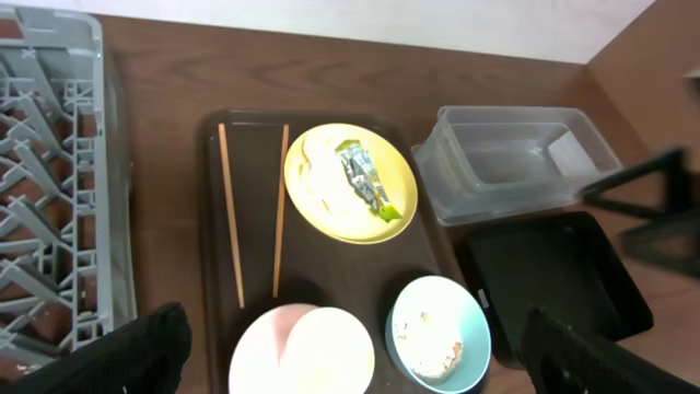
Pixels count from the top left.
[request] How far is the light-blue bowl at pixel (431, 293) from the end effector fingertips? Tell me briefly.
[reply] 35 cm, roughly.
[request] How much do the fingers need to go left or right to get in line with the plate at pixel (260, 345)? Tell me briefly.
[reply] 9 cm to the left, approximately.
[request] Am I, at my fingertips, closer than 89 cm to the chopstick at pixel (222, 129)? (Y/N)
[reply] Y
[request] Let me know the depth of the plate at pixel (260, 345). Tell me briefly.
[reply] The plate at pixel (260, 345) sits about 33 cm away.
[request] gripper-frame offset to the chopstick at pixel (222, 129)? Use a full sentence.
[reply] Move the gripper 17 cm to the left, 5 cm down and 38 cm forward.
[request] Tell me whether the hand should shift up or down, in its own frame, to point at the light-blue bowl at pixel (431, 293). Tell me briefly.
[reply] Move the gripper down.
